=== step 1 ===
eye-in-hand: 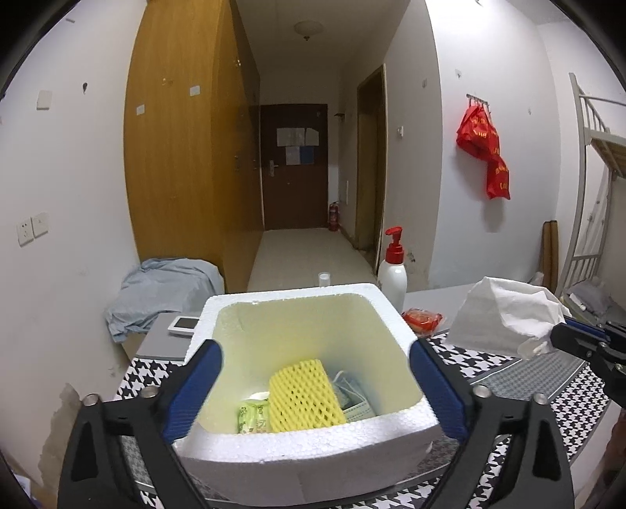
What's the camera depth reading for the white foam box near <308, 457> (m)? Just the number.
0.092

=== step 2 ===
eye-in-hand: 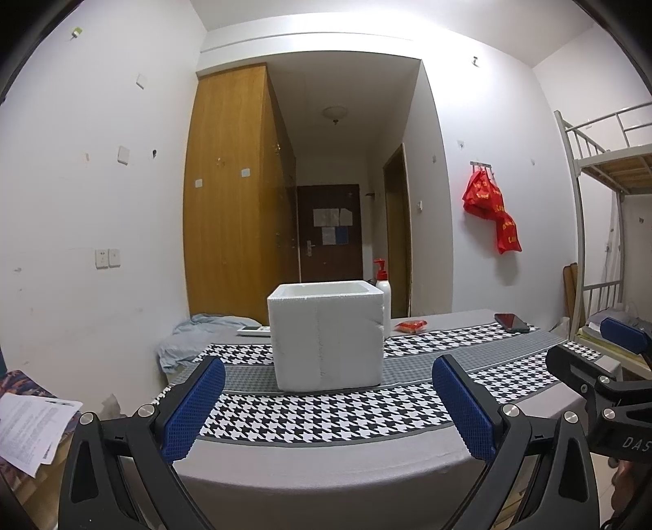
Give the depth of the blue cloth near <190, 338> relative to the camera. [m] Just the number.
1.284

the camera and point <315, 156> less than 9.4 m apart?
yes

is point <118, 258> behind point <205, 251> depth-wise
no

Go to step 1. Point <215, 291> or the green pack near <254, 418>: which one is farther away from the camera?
point <215, 291>

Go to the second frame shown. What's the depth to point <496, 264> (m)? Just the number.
1.512

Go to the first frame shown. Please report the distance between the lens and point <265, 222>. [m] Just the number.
3.775

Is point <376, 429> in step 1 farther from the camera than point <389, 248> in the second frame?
no

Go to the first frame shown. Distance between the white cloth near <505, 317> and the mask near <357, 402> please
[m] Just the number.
0.173

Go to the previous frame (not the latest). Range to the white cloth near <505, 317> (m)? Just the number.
0.118

